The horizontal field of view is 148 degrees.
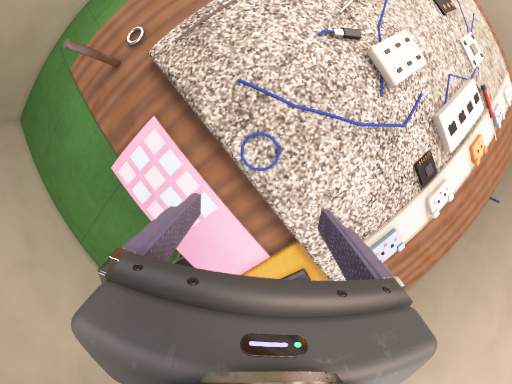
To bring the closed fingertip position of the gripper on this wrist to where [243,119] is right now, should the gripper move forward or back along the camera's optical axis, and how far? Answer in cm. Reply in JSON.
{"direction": "forward", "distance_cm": 12.7}

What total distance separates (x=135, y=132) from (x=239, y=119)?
25.5 cm

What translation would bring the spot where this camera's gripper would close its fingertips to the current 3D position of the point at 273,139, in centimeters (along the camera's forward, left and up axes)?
(13.0, -2.5, 11.3)

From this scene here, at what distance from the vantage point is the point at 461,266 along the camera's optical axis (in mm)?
1032

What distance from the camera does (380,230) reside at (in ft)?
1.240

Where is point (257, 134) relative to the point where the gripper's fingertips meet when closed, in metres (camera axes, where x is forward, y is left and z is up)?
(0.124, 0.003, 0.120)

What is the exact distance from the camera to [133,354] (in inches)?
1.25

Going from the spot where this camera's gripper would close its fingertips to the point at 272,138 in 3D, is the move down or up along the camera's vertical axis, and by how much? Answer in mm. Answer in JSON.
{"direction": "up", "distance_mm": 115}

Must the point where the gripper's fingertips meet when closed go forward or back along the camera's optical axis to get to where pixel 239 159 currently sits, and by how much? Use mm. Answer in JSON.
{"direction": "forward", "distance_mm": 148}

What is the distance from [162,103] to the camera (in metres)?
0.369

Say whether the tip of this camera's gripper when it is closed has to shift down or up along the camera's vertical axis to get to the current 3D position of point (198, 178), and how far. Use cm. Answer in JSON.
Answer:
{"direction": "up", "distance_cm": 5.0}

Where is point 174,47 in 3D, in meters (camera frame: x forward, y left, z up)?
(0.293, 0.160, 0.284)

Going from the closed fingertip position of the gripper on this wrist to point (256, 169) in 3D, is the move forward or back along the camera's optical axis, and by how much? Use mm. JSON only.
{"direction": "forward", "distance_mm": 145}

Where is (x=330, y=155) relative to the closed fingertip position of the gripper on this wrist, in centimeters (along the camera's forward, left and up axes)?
(14.1, -13.4, 9.0)

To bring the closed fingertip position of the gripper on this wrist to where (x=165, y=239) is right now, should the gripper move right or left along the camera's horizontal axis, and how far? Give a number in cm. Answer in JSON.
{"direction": "left", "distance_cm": 6.5}

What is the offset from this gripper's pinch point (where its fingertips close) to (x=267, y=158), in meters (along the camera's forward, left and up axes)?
(0.145, -0.015, 0.082)

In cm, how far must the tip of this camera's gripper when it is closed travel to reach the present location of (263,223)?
23.7

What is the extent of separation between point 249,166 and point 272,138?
6.4 centimetres

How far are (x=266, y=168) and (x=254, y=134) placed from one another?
6.4cm

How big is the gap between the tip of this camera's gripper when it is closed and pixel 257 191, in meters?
0.213
